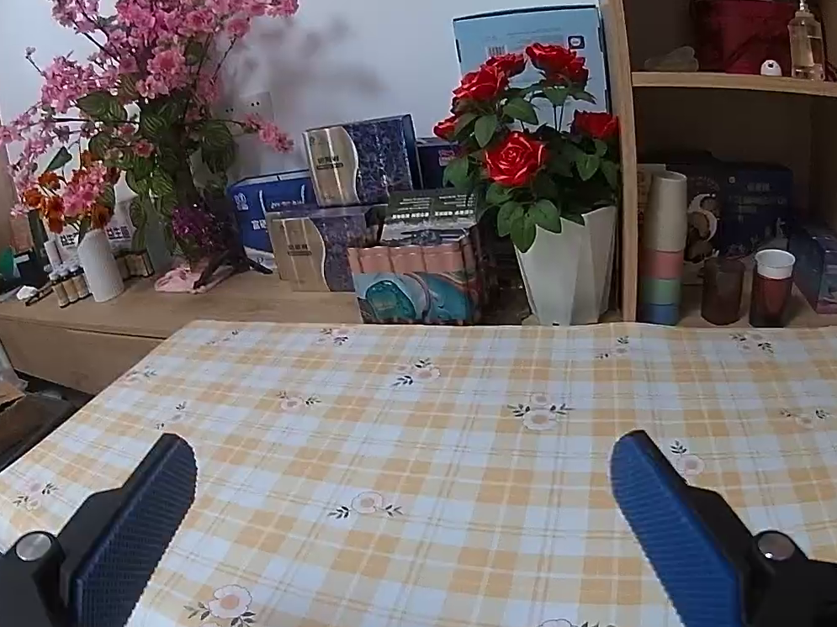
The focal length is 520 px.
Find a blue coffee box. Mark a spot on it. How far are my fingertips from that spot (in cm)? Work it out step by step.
Where the fingertips would meet: pixel (410, 437), depth ≈ 12.9 cm
Blue coffee box: pixel (360, 163), depth ≈ 95.9 cm
Forward = object depth - fingertip depth = 95.9 - 12.9 = 83.0 cm
Right of the fingertips ≈ -8.7 cm
Down from the fingertips ≈ -28.5 cm
Total distance = sqrt(forward^2 + right^2 + down^2) = sqrt(83.0^2 + (-8.7)^2 + (-28.5)^2) = 88.2 cm
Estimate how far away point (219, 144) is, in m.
1.132
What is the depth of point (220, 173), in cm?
125.4
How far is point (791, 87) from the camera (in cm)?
47.9
